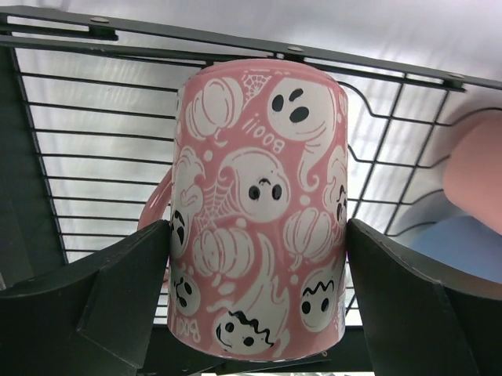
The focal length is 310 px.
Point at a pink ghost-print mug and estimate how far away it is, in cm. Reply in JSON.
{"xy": [253, 186], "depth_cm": 10.9}
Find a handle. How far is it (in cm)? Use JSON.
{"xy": [158, 203], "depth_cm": 16.0}
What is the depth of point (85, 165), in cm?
21.2
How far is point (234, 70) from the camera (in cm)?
11.3
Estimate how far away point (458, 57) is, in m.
0.212
